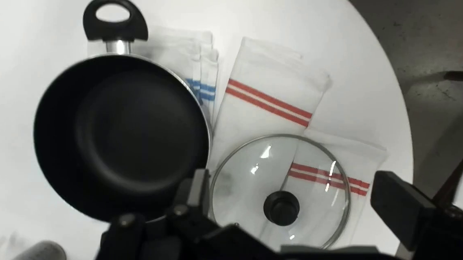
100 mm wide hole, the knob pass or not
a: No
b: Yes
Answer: b
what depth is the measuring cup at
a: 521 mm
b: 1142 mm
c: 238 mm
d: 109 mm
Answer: a
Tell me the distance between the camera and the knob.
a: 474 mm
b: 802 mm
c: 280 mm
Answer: a
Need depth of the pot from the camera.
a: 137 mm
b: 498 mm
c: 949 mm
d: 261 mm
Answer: b
